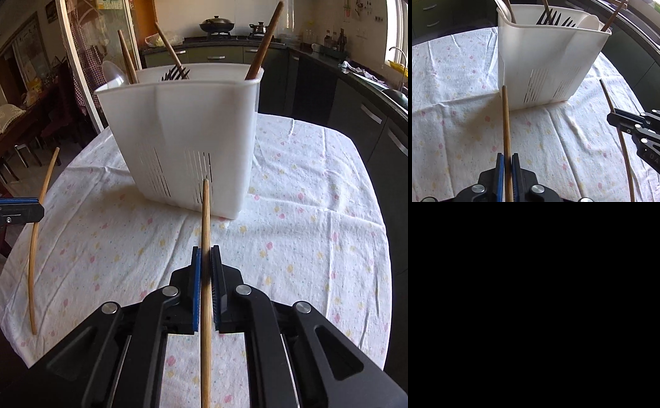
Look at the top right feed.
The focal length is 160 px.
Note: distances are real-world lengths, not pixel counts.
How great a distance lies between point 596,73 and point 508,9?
0.978 feet

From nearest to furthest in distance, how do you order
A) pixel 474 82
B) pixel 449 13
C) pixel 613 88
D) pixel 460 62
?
pixel 474 82 → pixel 460 62 → pixel 613 88 → pixel 449 13

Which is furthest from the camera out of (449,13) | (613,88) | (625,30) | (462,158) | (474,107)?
(449,13)

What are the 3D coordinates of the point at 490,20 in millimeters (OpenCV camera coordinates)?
(-497, -983, 1666)

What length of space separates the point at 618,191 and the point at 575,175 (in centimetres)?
9.7

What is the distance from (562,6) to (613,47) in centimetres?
38.3

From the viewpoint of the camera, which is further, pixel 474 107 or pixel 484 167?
pixel 474 107

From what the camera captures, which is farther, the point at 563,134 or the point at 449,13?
the point at 449,13

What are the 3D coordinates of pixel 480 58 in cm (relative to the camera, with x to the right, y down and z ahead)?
(-11.8, -9.7, 32.8)

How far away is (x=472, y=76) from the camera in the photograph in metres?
0.289

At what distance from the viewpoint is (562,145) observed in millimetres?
248

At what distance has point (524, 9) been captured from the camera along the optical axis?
17.7cm

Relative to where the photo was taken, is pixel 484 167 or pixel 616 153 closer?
pixel 484 167

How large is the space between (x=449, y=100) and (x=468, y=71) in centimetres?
8.3

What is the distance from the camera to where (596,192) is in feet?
0.695

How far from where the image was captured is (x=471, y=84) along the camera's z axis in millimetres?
277

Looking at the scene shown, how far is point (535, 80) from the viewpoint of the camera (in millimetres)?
213

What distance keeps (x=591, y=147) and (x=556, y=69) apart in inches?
5.76

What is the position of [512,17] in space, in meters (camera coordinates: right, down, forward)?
(-0.024, -0.101, 0.170)

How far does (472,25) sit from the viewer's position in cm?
166.6

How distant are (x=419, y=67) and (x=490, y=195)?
34.7 cm

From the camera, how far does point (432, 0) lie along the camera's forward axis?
1108 millimetres

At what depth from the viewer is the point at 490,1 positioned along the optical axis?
1.446 metres
